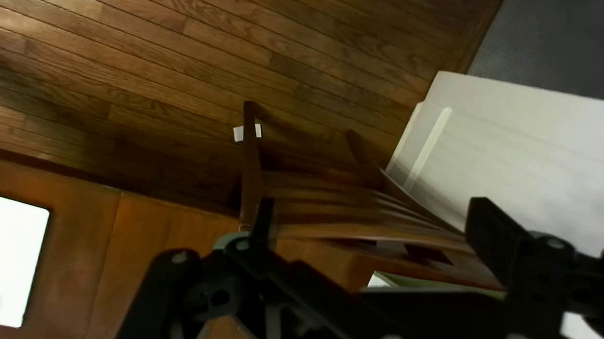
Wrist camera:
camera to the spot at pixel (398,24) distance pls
1238 millimeters
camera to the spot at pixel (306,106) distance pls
1294 millimeters
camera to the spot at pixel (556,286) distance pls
88 millimeters
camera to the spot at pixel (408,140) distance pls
1379 millimeters
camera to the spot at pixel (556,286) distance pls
88 millimeters
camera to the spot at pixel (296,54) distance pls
1217 millimeters
